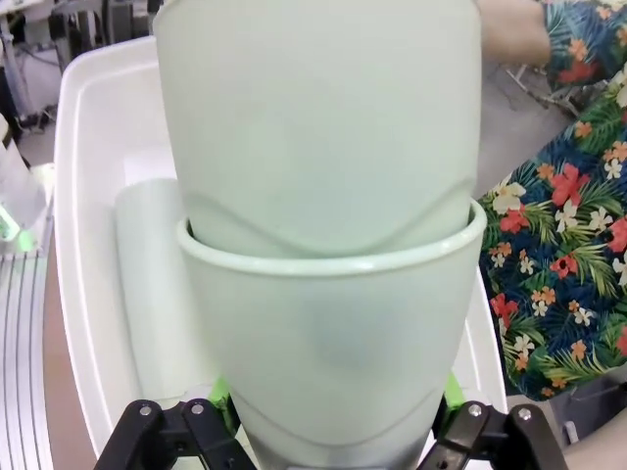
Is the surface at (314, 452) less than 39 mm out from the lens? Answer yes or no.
No

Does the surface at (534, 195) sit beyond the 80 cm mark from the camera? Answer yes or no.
No

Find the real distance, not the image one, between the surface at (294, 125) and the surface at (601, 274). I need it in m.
0.465 m

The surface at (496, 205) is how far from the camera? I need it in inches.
19.8 in

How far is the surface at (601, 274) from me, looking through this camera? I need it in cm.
33.3 cm

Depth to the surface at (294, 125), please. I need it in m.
0.050 m

